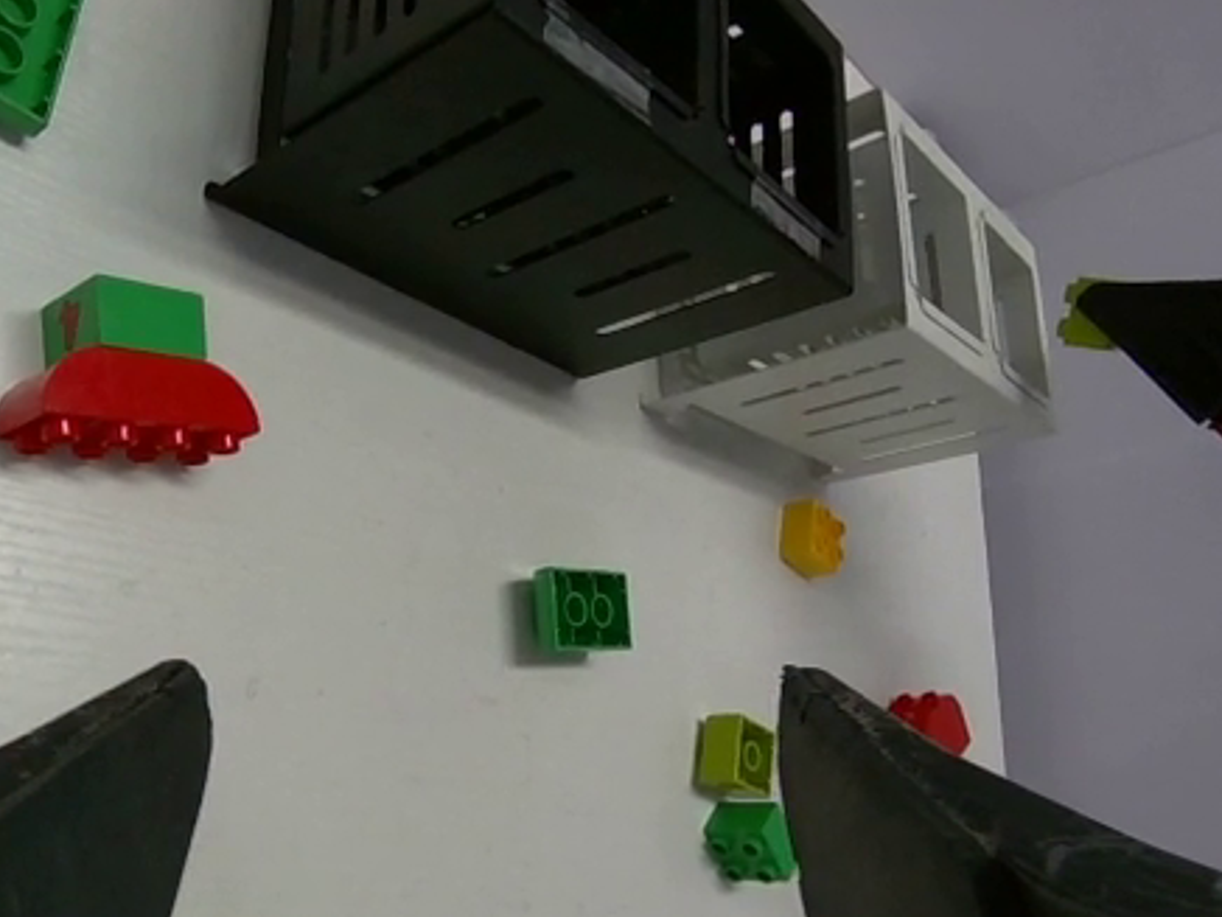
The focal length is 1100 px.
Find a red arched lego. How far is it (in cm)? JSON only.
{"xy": [110, 399], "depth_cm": 28.1}
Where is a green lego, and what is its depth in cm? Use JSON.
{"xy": [4, 29], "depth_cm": 29.3}
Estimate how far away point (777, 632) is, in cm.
58.2
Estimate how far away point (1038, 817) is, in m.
0.09
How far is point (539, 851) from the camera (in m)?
0.42
